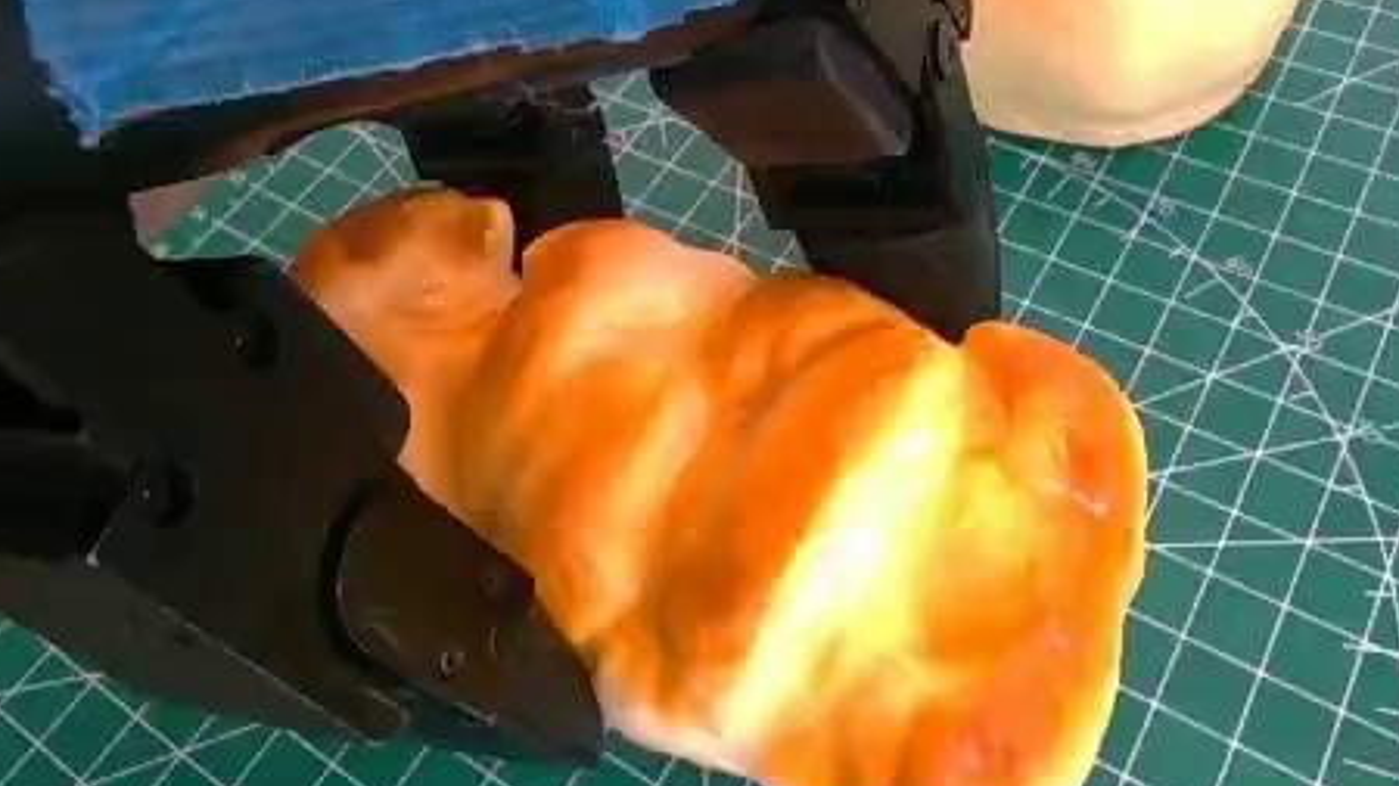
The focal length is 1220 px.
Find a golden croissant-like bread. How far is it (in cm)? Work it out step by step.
Position in the image: (831, 539)
Opposite edges: (633, 737), (761, 276)
Apparent span = √((761 - 633)² + (737 - 276)²) = 478 px
Real span ≈ 4.7 cm
Depth = focal length × real span / apparent span = 1220 × 4.7 / 478 = 12.0 cm
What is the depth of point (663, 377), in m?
0.123
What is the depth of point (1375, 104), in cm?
20.4
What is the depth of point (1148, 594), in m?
0.157
